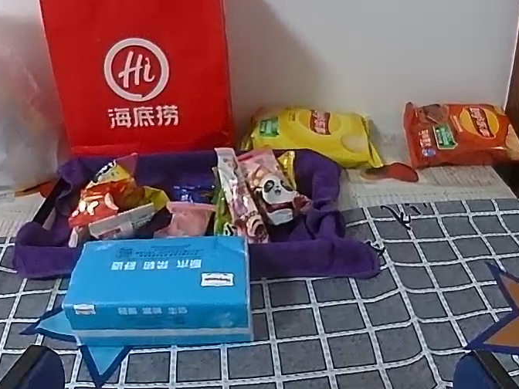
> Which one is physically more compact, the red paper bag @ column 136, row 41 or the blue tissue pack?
blue tissue pack
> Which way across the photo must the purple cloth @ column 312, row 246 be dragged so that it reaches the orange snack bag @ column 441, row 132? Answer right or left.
right
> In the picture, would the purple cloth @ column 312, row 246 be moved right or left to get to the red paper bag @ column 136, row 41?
left
